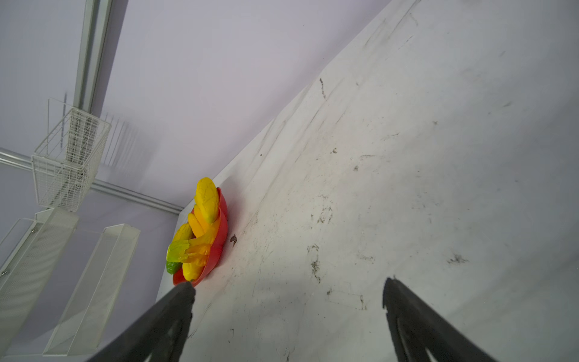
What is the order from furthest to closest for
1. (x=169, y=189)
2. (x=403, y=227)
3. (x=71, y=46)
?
(x=169, y=189) → (x=71, y=46) → (x=403, y=227)

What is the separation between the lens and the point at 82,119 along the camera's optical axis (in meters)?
0.535

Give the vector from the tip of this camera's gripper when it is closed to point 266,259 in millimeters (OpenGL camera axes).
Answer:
(-34, -89, -265)

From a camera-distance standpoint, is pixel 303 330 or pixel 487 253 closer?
pixel 487 253

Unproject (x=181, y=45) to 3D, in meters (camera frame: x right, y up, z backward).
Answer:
(-0.227, 0.262, -0.440)

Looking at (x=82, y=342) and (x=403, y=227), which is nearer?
(x=403, y=227)

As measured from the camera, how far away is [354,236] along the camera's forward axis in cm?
25.2

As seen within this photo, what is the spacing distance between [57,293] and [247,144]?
0.715 meters

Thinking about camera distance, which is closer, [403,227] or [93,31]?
[403,227]

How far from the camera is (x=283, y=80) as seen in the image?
1.651 feet

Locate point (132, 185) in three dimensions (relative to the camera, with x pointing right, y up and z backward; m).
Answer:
(-0.625, -0.042, -0.829)

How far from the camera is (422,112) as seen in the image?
0.246 m

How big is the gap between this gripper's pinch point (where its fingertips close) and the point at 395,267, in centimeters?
16.3

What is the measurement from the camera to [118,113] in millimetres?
567

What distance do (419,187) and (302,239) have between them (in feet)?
0.563

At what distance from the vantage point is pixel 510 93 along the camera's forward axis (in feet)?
0.619

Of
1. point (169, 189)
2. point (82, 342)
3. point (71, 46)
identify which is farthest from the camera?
point (169, 189)

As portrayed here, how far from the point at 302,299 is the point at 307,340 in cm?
4.1

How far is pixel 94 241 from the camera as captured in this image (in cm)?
72.3

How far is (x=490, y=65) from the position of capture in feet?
0.690

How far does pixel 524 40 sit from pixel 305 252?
32.2 cm

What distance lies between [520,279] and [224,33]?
0.535m

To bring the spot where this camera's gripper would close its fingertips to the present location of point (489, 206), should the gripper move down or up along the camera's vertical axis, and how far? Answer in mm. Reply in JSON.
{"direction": "up", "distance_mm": 26}

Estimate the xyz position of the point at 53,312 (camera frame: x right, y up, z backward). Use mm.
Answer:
(-681, -379, -594)

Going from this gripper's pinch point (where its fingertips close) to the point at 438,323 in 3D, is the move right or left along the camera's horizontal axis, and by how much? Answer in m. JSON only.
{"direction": "right", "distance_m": 0.050}

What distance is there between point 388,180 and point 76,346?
0.808 metres

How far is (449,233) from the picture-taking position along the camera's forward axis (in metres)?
0.184
